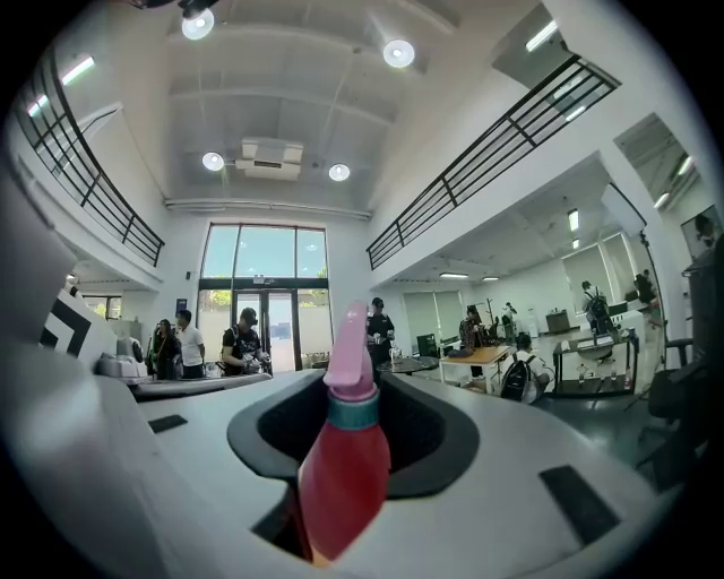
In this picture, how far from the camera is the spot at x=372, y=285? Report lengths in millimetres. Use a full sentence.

Measured from the camera, the spot at x=372, y=285 is 3879 millimetres away.

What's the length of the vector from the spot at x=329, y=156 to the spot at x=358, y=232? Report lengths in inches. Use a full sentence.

A string stretched from the spot at x=329, y=156 to the spot at x=358, y=232 would measure 75.7 inches.

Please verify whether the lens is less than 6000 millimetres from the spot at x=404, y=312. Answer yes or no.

Yes

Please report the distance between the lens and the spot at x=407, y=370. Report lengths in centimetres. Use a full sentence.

The spot at x=407, y=370 lies at roughly 145.1 centimetres from the camera.

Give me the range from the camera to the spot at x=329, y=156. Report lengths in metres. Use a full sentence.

The distance between the lens and the spot at x=329, y=156 is 3.163 metres.

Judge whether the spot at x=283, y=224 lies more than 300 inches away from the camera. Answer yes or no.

No

